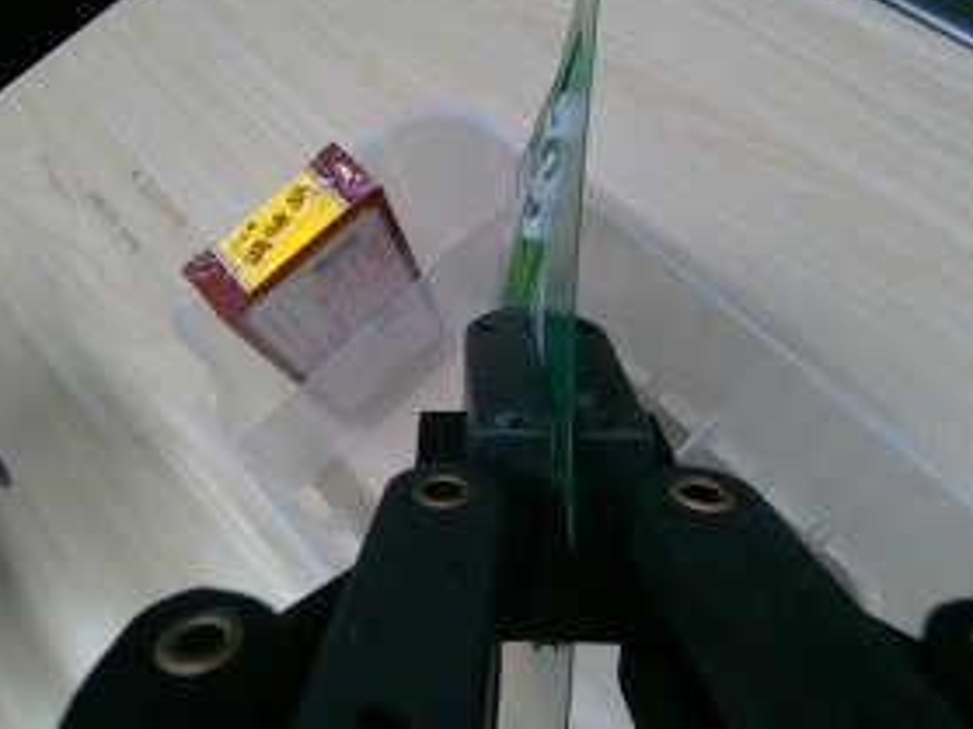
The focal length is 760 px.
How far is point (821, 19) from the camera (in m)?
0.36
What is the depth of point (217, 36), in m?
0.43
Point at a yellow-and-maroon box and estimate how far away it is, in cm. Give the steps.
Location: (308, 266)
Opposite edges: (236, 329), (384, 196)
Size in the image = √((384 − 236)² + (329 − 196)²) = 199 px
Physical size ≈ 5.7 cm
Depth = focal length × physical size / size in the image = 760 × 5.7 / 199 = 21.8 cm
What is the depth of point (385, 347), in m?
0.28
